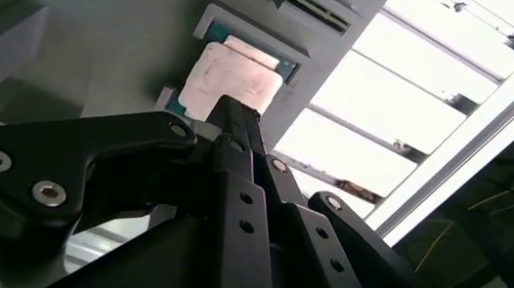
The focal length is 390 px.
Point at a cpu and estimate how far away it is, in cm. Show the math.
Pixel: (223, 75)
Edge pixels: (190, 71), (264, 111)
Apparent size = √((264 - 190)² + (111 - 71)²) = 84 px
Actual size ≈ 4.3 cm
Depth = focal length × actual size / apparent size = 390 × 4.3 / 84 = 20.0 cm
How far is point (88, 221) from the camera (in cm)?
10.0
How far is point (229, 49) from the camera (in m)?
0.18
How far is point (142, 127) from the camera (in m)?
0.11
